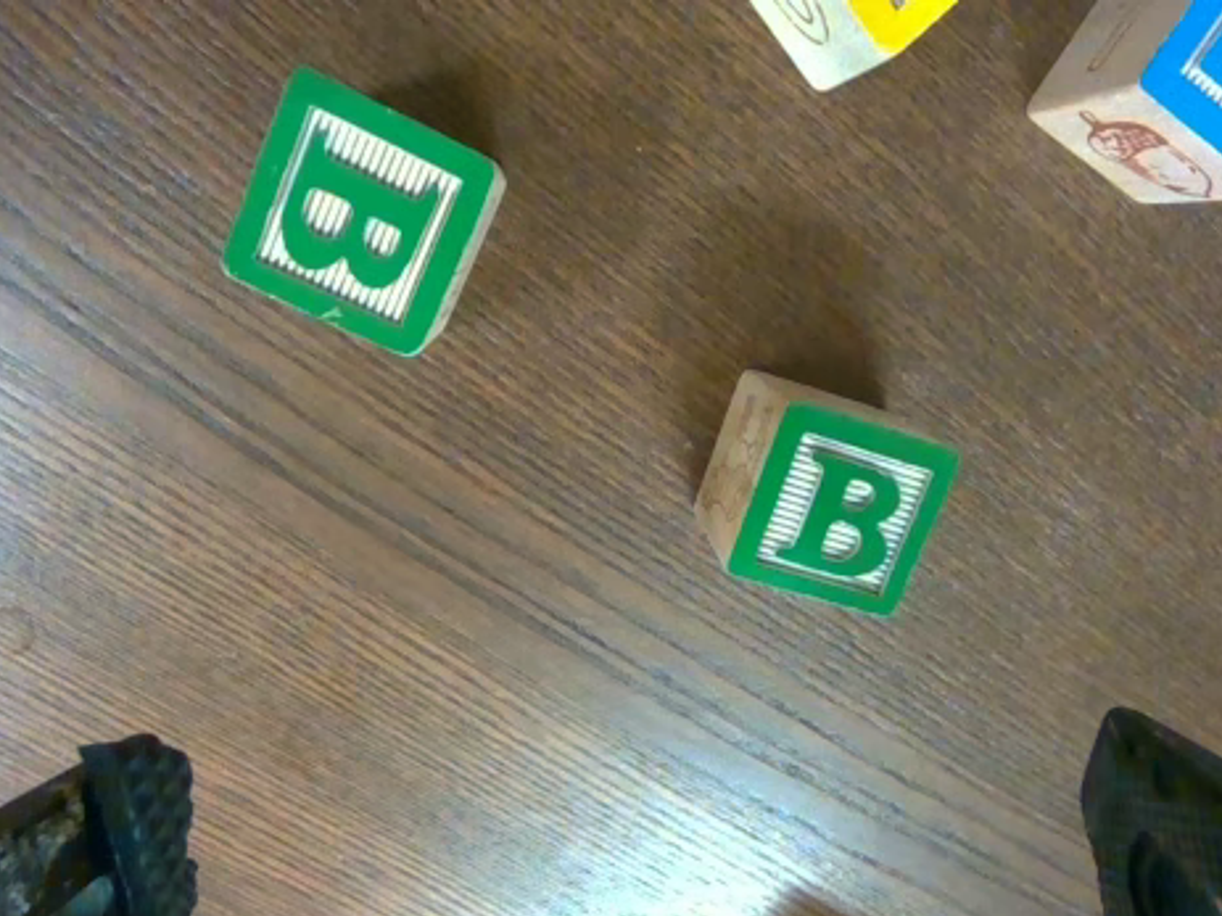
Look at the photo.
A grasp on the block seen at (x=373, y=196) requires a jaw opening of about 1.2 inches.
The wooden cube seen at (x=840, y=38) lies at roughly 5.0 inches from the camera.
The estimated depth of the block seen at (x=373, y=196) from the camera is 4.7 inches.
